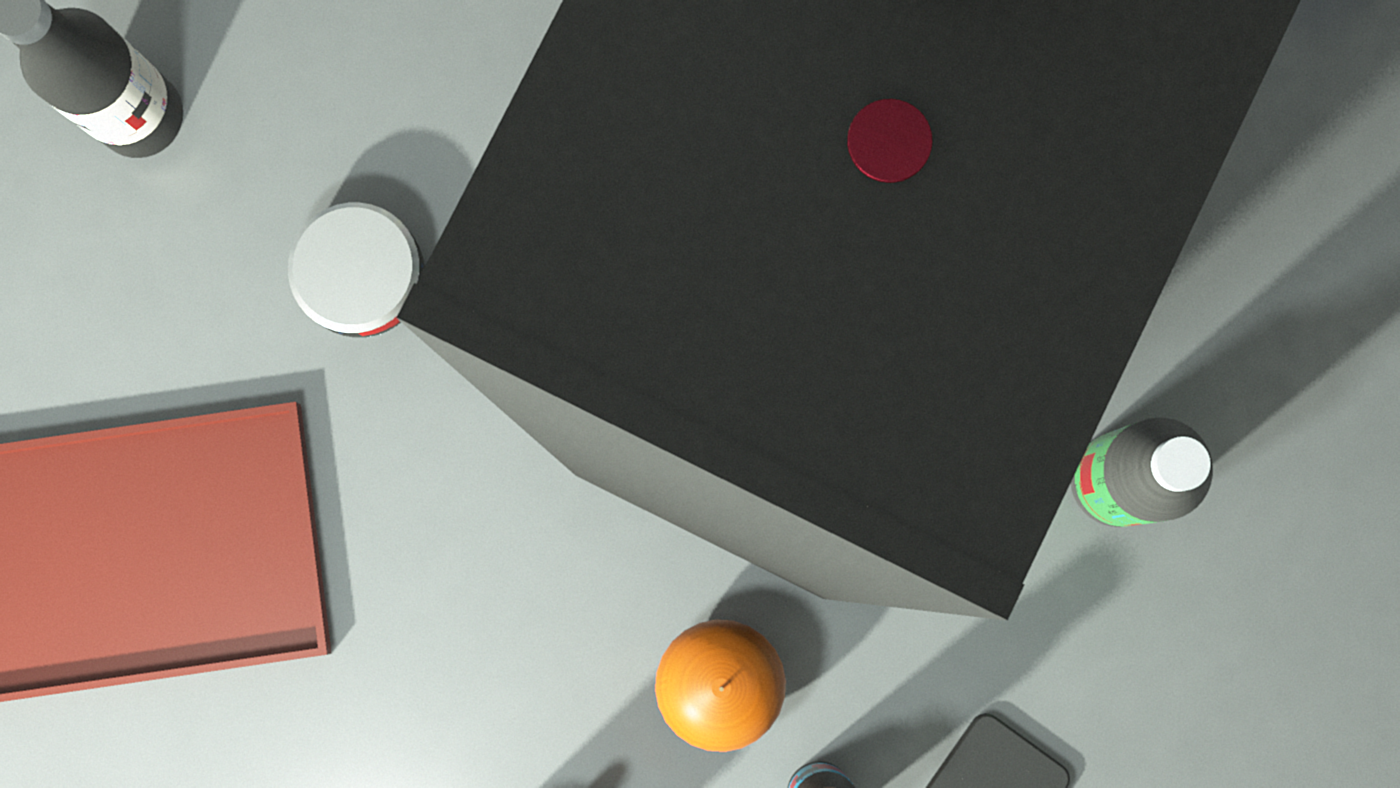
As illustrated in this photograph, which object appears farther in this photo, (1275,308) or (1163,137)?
(1275,308)

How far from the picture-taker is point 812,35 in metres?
0.510

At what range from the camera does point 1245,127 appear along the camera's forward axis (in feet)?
4.126

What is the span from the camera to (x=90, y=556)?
122.5cm

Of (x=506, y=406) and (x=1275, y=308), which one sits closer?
(x=506, y=406)

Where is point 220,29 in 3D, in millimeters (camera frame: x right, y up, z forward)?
(-322, 245, 1264)

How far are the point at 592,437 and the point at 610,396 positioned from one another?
12.1 cm

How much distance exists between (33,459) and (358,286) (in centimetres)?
24.5

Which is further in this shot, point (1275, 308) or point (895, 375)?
point (1275, 308)

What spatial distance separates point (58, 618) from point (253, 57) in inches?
15.41

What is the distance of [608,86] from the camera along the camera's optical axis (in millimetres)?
509

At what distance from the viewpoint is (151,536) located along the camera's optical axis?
4.025ft

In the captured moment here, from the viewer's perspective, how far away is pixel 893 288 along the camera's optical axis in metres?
0.503

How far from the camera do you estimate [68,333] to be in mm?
1243

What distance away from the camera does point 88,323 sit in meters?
1.244

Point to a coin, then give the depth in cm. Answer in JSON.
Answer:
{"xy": [889, 140], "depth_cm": 50.5}

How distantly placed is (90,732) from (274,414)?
0.236m

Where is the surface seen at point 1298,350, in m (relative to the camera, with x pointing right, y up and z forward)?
(0.395, 0.029, 1.243)
